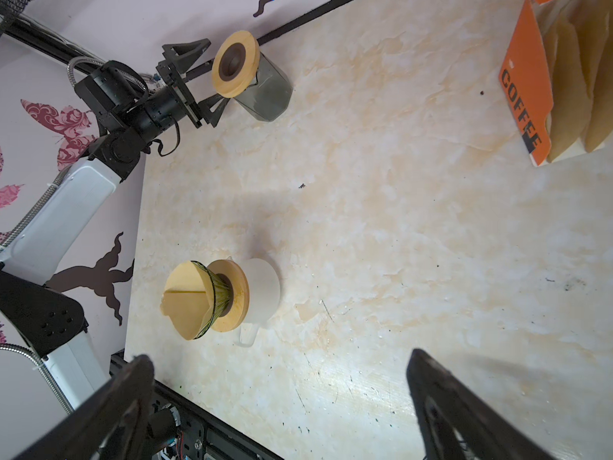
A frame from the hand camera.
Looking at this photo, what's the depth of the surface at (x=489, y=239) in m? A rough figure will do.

0.32 m

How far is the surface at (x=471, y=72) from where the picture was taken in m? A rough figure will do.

0.34 m

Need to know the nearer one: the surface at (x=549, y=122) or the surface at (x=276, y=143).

the surface at (x=549, y=122)

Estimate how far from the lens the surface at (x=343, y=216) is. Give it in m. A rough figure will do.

0.41 m

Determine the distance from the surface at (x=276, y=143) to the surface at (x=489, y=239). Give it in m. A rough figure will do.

0.35 m

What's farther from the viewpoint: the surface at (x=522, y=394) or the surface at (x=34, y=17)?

the surface at (x=34, y=17)

